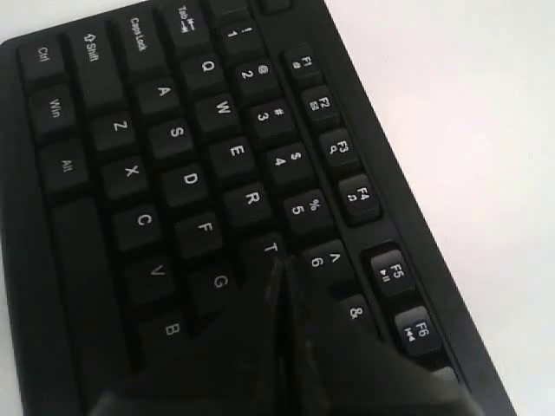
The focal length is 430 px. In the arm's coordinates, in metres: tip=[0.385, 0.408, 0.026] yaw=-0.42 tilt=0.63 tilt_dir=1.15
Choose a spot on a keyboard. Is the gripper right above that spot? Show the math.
Keyboard: at (187, 140)
Going straight down, the gripper lands at: (280, 310)
Offset right in the picture ≈ -0.034 m
Offset up in the picture ≈ 0.058 m
Picture right, in the arm's axes = (cos(yaw), sin(yaw)) = (cos(-0.42), sin(-0.42)) = (0.913, -0.408)
Picture up, in the arm's axes = (-sin(yaw), cos(yaw)) = (0.408, 0.913)
Move = offset right * picture right + offset up * picture up = -0.034 * (0.913, -0.408) + 0.058 * (0.408, 0.913) = (-0.007, 0.067) m
Target = tip + move = (0.385, 0.408) + (-0.007, 0.067) = (0.378, 0.475) m
Length of the move = sqrt((-0.007)^2 + 0.067^2) = 0.067 m
Lined up (within 0.02 m)? 0.067 >= 0.02, so no
